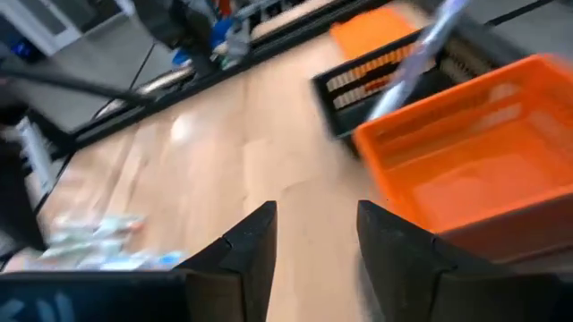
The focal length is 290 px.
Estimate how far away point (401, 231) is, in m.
0.078
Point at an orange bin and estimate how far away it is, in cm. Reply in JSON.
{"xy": [466, 153], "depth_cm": 25.2}
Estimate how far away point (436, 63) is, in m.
0.324
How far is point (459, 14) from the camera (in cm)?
28.7
